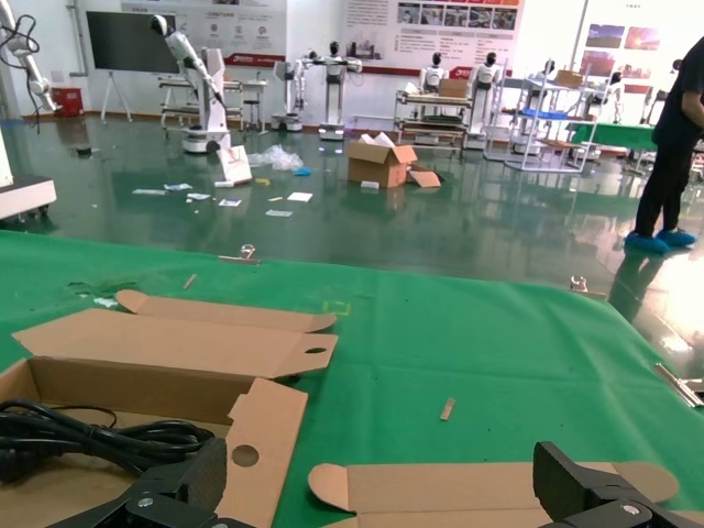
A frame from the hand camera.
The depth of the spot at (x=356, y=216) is 3.4 metres.
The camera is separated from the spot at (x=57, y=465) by 0.4 metres.
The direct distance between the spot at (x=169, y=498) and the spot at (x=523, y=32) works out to 6.1 metres.
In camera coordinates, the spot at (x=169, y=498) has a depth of 0.1 metres.
